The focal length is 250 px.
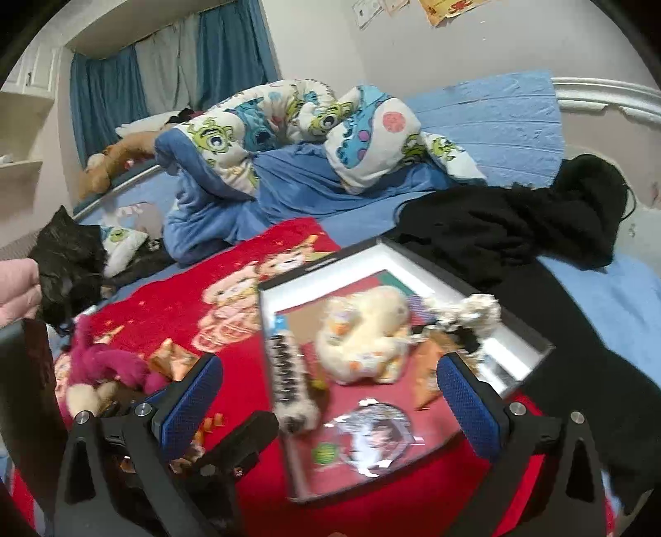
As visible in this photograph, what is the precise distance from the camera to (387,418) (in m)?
0.169

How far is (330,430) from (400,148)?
81.4 cm

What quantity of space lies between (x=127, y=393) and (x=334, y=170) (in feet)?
2.841

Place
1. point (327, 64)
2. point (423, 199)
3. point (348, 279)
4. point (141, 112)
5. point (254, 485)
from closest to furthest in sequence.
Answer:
point (254, 485)
point (348, 279)
point (423, 199)
point (327, 64)
point (141, 112)

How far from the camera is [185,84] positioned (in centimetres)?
126.8

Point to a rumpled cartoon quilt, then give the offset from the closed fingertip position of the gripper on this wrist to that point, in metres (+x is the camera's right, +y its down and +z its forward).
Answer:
(289, 124), offset (-0.183, -0.755, 0.878)

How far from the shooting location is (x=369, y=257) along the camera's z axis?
1.309ft

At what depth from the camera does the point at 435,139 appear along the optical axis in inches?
30.68

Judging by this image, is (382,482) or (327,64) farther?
(327,64)

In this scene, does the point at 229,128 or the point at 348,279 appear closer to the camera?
the point at 348,279

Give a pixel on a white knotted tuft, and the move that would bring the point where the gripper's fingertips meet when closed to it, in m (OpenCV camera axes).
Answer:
[475,310], offset (0.118, -0.012, 0.052)

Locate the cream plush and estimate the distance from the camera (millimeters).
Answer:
(364,335), 211 millimeters

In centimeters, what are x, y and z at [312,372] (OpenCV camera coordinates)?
(-1.6, 9.2, 24.1)

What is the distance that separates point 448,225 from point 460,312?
0.661ft

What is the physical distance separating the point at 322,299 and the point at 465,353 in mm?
210

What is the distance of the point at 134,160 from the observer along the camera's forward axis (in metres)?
0.988

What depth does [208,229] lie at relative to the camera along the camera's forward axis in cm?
81.2

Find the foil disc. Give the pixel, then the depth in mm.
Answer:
(372,434), 161 mm

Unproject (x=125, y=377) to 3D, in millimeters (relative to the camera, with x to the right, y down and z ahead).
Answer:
(-250, 120, 220)

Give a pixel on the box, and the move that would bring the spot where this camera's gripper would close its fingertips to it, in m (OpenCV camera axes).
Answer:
(322,263), offset (-0.011, -0.062, 0.267)

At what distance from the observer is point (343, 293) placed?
351 millimetres

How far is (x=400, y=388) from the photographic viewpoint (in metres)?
0.197
